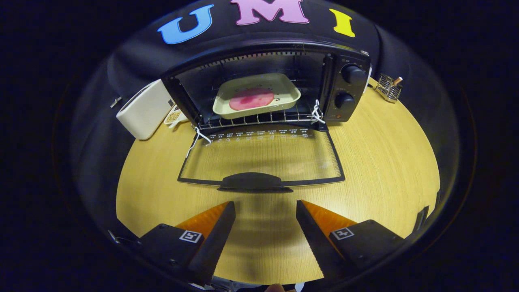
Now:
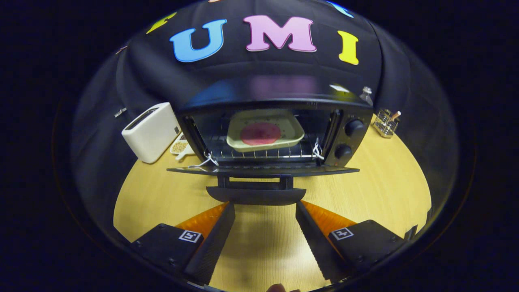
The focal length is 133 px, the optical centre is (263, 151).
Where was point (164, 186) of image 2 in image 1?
[159, 161]
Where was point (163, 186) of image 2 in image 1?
[158, 161]
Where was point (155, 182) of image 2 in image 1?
[151, 159]
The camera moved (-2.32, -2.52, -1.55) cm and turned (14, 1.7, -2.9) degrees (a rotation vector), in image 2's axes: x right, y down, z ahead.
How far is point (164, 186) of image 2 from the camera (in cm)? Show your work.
Same point in image 1: (159, 161)
Lens distortion: too large to triangulate
Depth ~ 25.5 cm
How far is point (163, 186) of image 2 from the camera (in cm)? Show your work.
Same point in image 1: (158, 161)
Lens distortion: too large to triangulate
Depth ~ 25.5 cm
